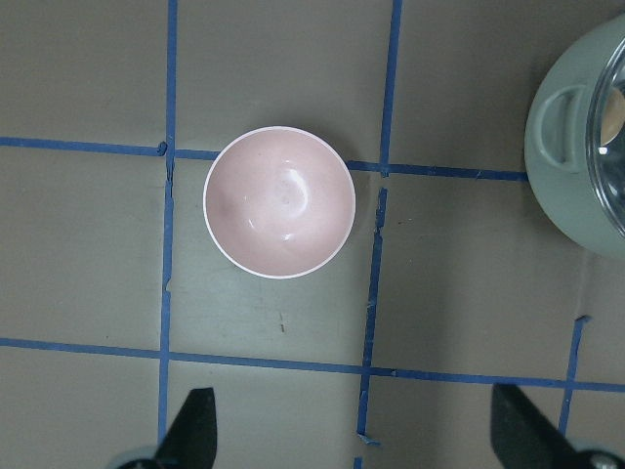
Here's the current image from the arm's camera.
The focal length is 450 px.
Input: Quick one: depth of point column 429, row 334?
[A] 94 centimeters [B] 52 centimeters [C] 301 centimeters [D] 168 centimeters
Output: [B]
Input: Range to point column 151, row 210?
[A] 182 centimeters [B] 27 centimeters [C] 96 centimeters [D] 51 centimeters
Output: [D]
Input: Give me the range from the camera to point column 163, row 278.
[A] 52 centimeters [B] 34 centimeters
Output: [A]
